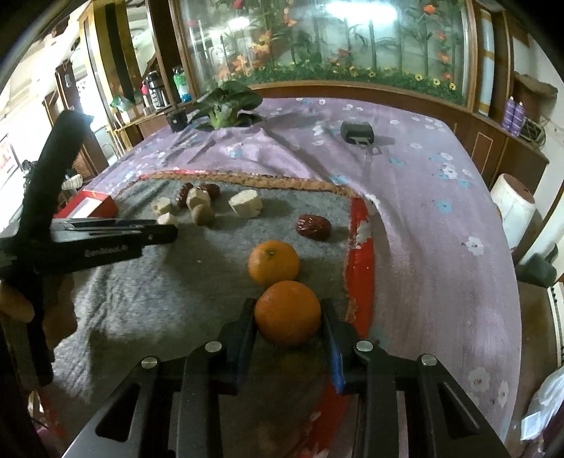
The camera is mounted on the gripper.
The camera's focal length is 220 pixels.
Of the orange @ <288, 309> and the brown round fruit @ <214, 191>, the camera is farther from the brown round fruit.
The real width of the orange @ <288, 309> is roughly 0.033 m.
